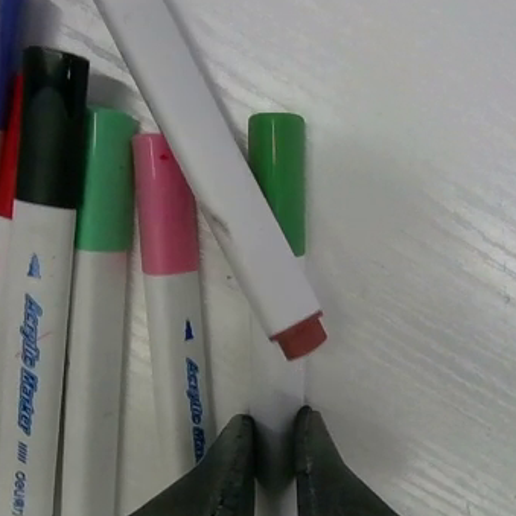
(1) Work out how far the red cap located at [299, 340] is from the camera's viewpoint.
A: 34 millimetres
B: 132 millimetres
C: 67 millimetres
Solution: B
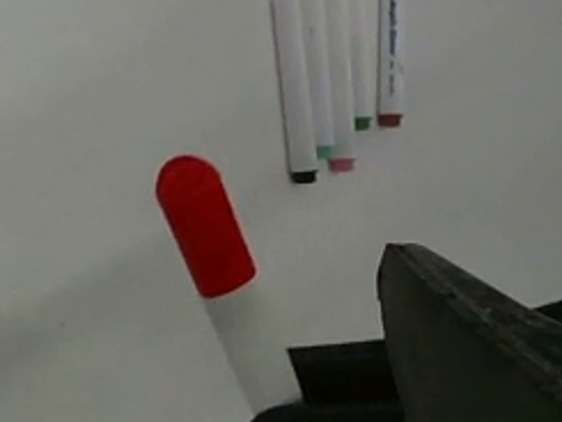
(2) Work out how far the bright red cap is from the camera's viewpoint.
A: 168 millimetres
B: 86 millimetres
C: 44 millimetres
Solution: A
